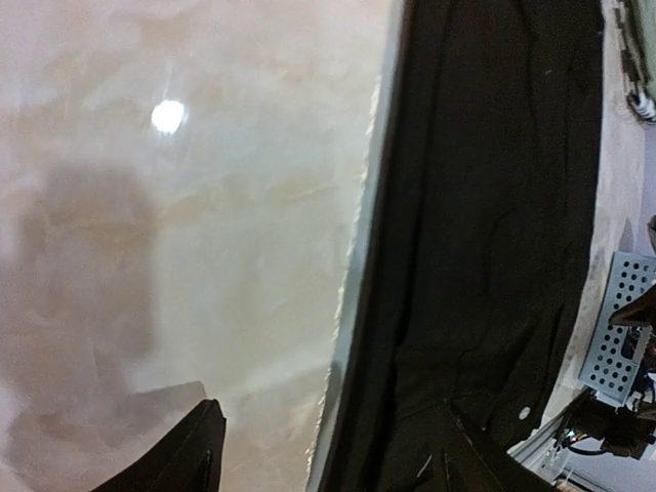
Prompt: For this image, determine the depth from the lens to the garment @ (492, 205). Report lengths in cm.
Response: 15.7 cm

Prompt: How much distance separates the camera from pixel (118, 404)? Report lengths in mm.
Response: 90 mm

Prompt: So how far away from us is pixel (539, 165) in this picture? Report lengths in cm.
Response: 17.9 cm

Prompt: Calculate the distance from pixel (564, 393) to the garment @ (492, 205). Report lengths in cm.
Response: 36.5 cm

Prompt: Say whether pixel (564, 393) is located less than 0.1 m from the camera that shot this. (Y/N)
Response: N

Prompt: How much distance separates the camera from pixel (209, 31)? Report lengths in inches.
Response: 3.4 in

